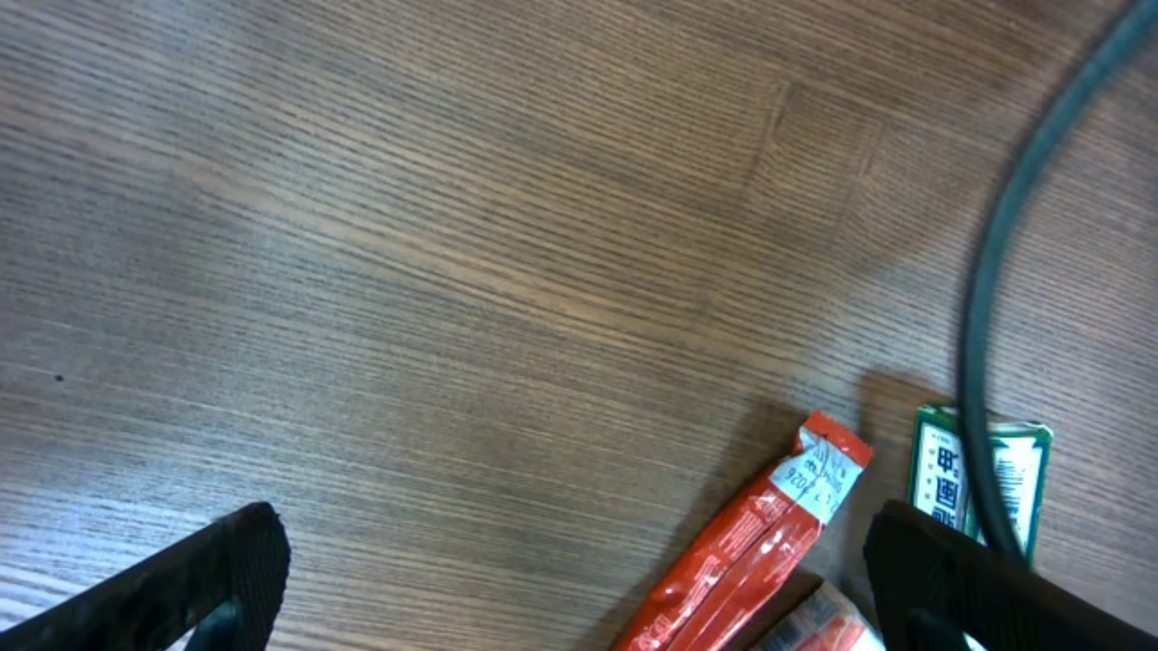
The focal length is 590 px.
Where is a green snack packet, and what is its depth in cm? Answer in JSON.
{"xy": [1023, 436], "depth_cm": 18.7}
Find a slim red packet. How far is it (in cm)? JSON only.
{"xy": [730, 572], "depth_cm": 19.8}
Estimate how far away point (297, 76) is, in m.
0.169
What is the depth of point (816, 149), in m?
0.196
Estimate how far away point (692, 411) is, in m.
0.202
